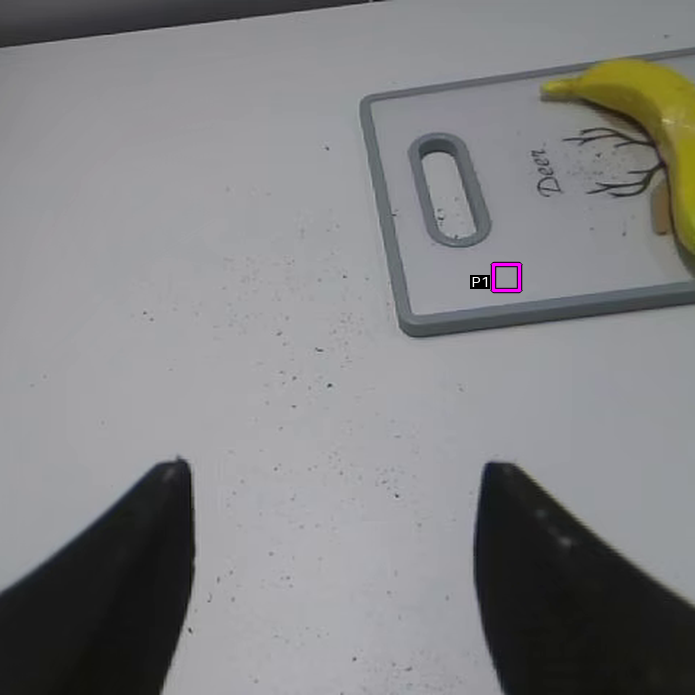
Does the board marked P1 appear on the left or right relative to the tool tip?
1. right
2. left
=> 1
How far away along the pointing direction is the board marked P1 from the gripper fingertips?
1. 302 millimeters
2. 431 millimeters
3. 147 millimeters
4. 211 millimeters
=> 1
